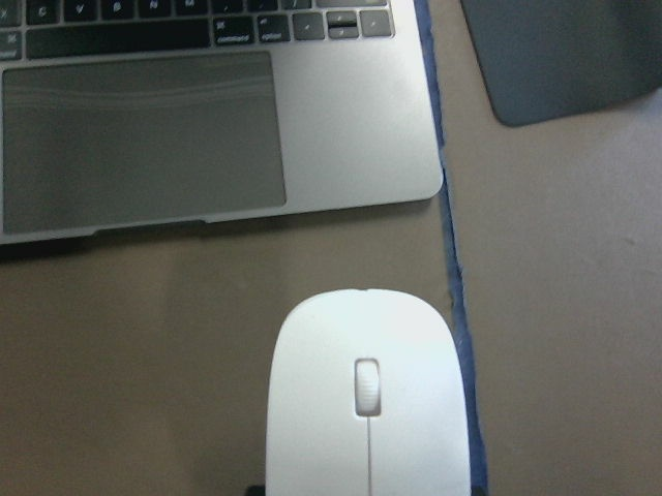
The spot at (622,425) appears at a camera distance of 252 millimetres.
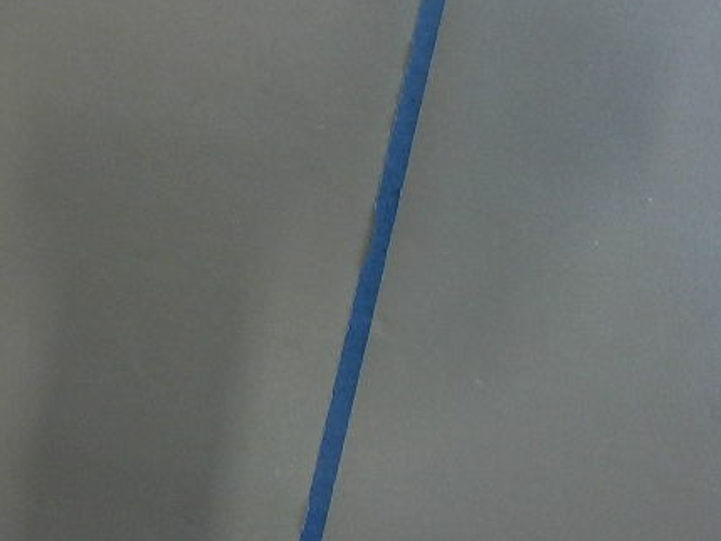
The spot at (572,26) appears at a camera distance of 328 millimetres.
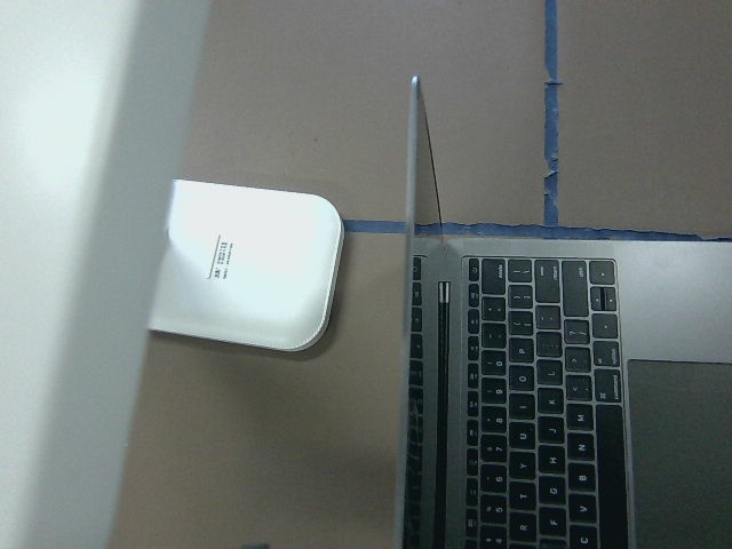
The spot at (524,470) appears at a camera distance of 352 millimetres.
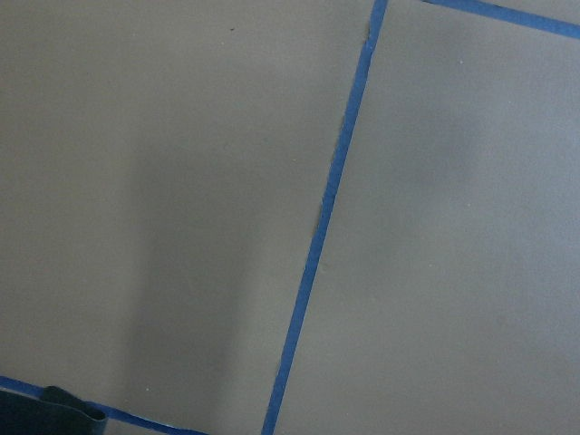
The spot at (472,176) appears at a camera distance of 332 millimetres.
